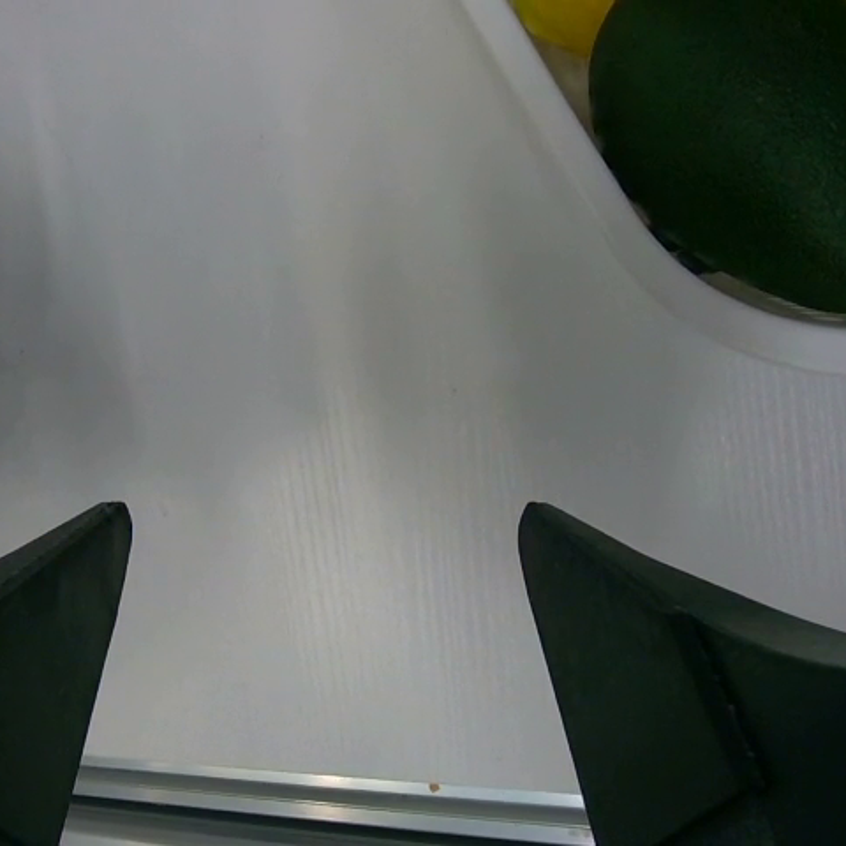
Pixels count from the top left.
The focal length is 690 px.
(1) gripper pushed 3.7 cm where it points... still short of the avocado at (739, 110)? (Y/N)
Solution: Y.
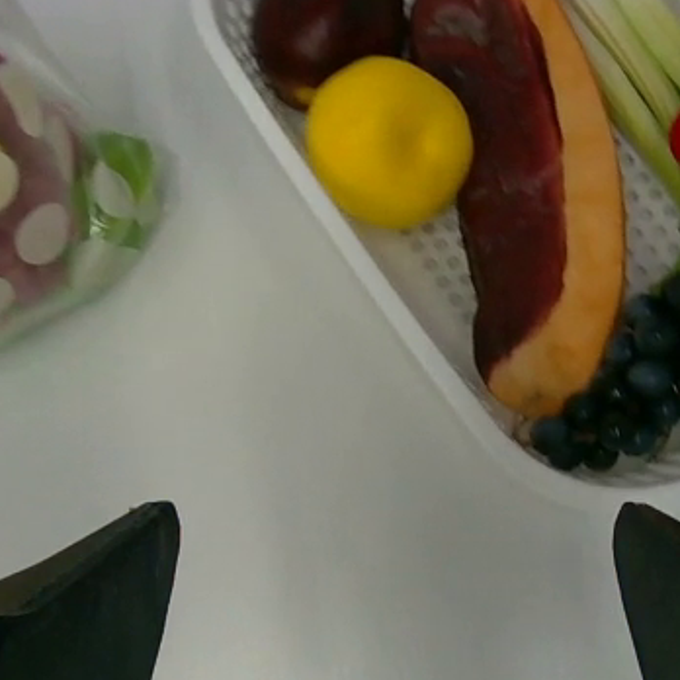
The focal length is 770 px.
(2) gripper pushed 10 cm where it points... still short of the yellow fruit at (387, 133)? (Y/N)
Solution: Y.
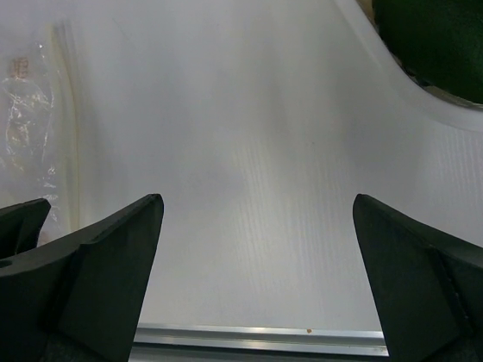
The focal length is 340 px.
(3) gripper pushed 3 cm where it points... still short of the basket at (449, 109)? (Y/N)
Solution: Y.
